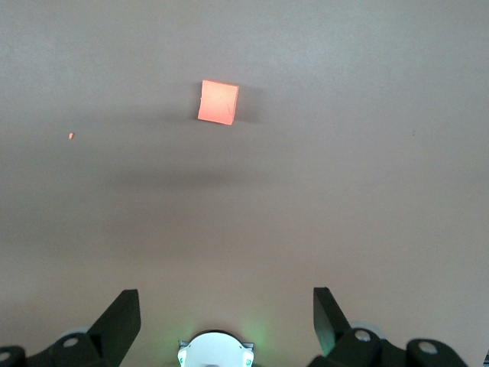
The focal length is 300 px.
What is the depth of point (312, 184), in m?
0.591
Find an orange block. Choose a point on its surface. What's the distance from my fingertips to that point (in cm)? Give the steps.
Where the fingertips would meet: at (226, 292), depth ≈ 16.4 cm
Orange block: at (219, 95), depth ≈ 47.9 cm
Forward = object depth - fingertip depth = 47.9 - 16.4 = 31.5 cm
Right of the fingertips ≈ -3.3 cm
Down from the fingertips ≈ -20.4 cm
Straight-line distance = sqrt(forward^2 + right^2 + down^2) = sqrt(31.5^2 + (-3.3)^2 + (-20.4)^2) = 37.7 cm
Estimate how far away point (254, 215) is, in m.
0.616
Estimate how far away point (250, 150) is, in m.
0.571
